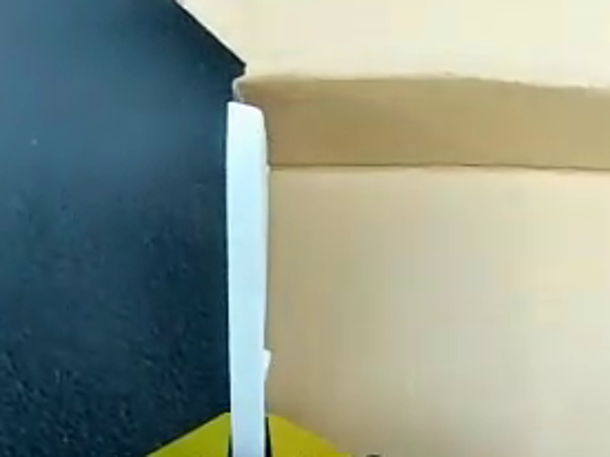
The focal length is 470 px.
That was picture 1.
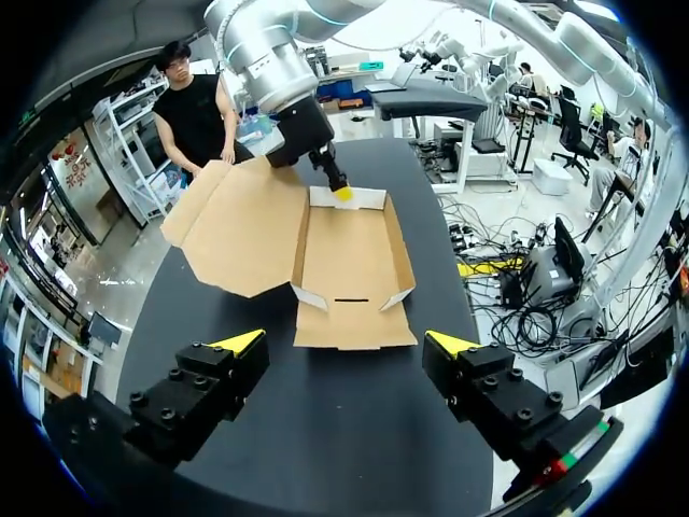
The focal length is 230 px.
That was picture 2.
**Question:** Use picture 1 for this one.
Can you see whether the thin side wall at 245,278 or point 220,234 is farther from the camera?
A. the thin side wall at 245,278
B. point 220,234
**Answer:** B.

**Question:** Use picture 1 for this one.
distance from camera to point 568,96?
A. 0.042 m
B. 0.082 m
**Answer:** B.

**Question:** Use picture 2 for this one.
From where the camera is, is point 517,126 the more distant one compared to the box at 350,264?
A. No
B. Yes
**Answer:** B.

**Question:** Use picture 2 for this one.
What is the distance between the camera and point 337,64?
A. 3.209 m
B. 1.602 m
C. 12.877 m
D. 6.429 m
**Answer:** A.

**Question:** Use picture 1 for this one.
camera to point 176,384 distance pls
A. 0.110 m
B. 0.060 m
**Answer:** A.

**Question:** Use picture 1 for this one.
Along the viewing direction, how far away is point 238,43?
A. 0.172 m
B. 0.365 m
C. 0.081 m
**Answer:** C.

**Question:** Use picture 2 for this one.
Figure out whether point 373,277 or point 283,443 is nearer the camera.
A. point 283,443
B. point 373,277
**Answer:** A.

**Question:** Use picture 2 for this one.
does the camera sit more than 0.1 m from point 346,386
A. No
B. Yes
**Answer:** B.

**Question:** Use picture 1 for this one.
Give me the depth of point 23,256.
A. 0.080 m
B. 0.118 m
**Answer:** B.

